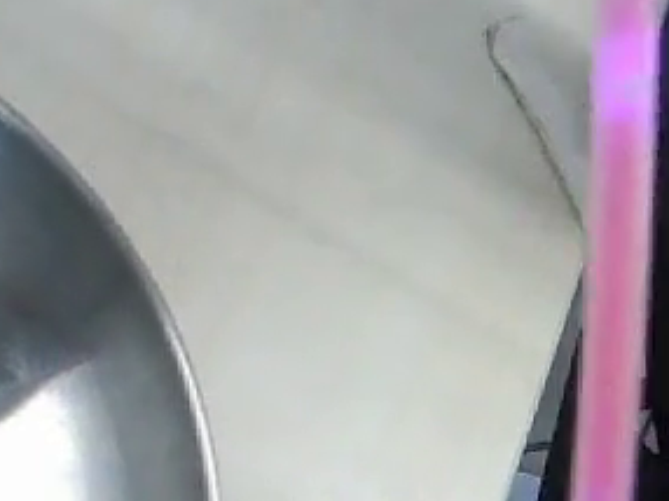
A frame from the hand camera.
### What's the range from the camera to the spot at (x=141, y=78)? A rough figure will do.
The camera is 30 cm from the spot at (x=141, y=78).

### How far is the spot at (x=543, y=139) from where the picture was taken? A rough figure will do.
35 cm or so.

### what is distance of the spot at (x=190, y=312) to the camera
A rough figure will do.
Roughly 29 cm from the viewpoint.

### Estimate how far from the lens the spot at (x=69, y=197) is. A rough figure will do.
Roughly 27 cm.

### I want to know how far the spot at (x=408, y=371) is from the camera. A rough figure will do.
It's 31 cm away.

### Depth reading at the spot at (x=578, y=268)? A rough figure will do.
Roughly 35 cm.

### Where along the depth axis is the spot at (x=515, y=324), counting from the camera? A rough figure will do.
Roughly 33 cm.

